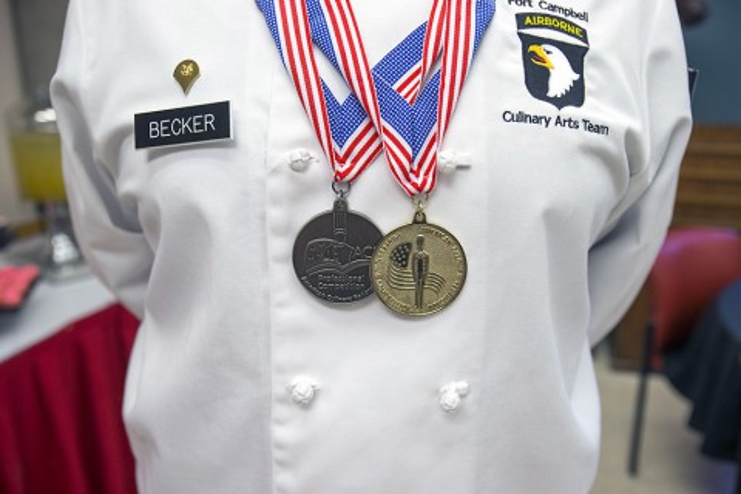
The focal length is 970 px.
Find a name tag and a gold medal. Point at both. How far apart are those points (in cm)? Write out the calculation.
Name tag: pixel (182, 125), depth ≈ 68.9 cm
Gold medal: pixel (419, 267), depth ≈ 67.9 cm
Difference across the image ≈ 19.6 cm
Depth difference = 68.9 - 67.9 = 1.0 cm
Total distance = √(difference across the image² + depth difference²) = √(19.6² + 1.0²) = 19.6 cm
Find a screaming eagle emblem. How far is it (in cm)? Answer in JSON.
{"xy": [553, 57], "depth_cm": 71.4}
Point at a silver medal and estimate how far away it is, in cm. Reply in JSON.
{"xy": [337, 255], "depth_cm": 67.5}
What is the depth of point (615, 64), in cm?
72.7
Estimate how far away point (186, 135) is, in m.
0.687
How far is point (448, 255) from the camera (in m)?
0.679
